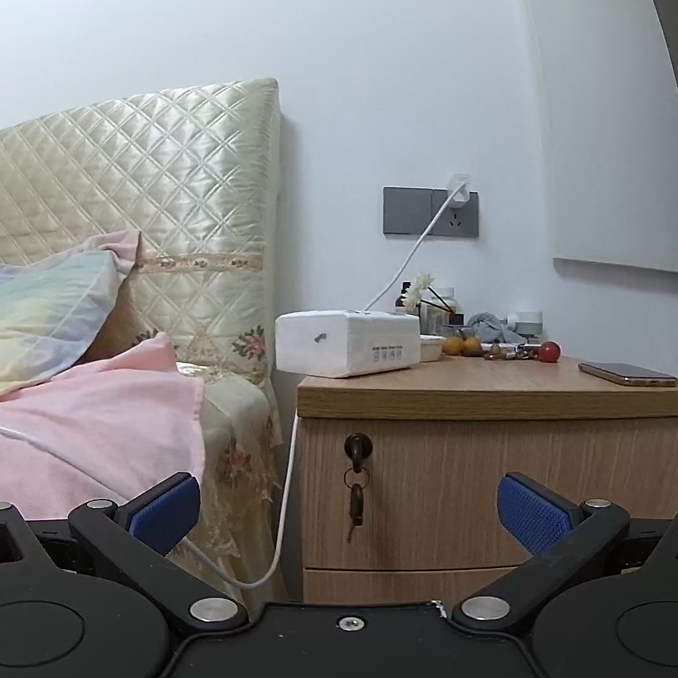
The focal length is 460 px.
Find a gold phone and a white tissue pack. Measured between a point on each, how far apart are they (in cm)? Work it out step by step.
Gold phone: at (626, 375), depth ≈ 39.1 cm
White tissue pack: at (347, 343), depth ≈ 39.1 cm
Difference across the image ≈ 26.7 cm
Depth difference = 39.1 − 39.1 = 0.0 cm
Straight-line distance = √(difference across the image² + depth difference²) = √(26.7² + 0.0²) = 26.7 cm
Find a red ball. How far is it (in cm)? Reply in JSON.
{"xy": [551, 353], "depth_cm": 58.9}
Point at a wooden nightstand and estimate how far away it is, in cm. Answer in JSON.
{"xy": [501, 396], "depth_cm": 35.5}
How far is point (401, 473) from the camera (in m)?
0.37
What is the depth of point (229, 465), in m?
0.45
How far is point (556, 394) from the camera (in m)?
0.35
